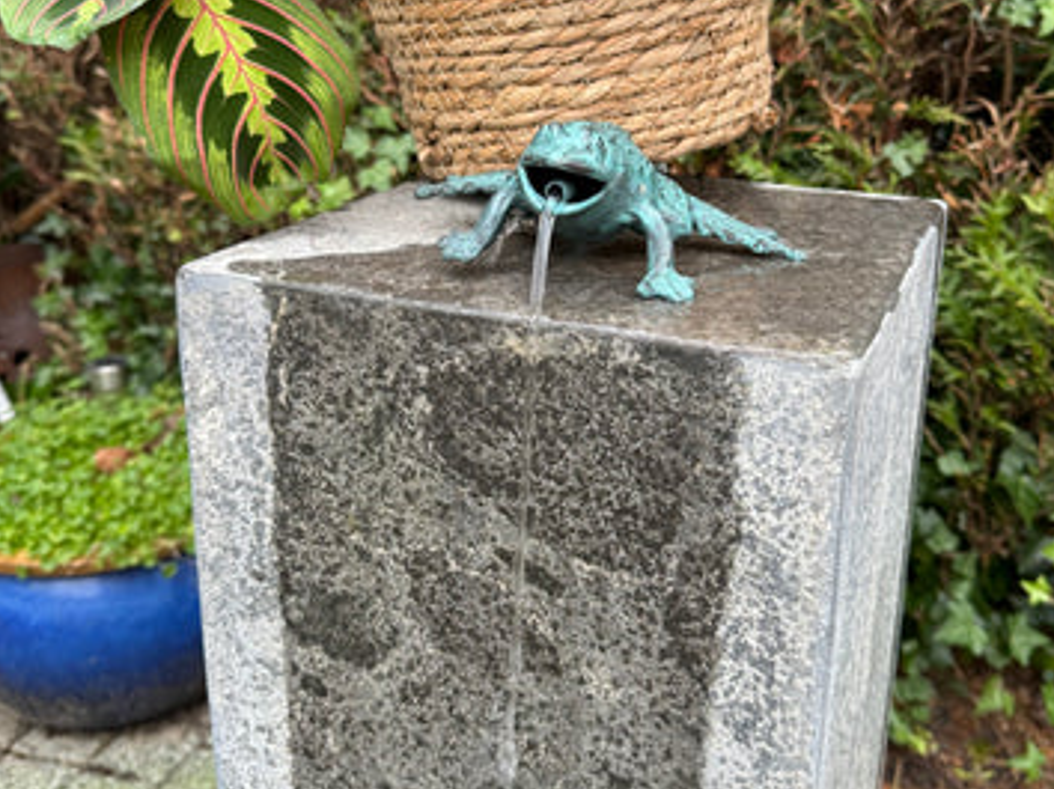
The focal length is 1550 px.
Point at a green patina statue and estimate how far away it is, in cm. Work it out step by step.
Position in the image: (599, 203)
Opposite edges: (424, 186), (802, 254)
Span in the image = sqrt((802 - 424)^2 + (254 - 186)^2) = 384 px
Physical span: about 14.3 cm
Depth = focal length * physical span / span in the image = 1550 * 14.3 / 384 = 57.7 cm
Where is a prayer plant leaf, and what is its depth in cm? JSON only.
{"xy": [233, 78], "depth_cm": 61.3}
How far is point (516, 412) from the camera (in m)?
0.560
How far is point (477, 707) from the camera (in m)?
0.599
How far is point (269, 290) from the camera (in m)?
0.590
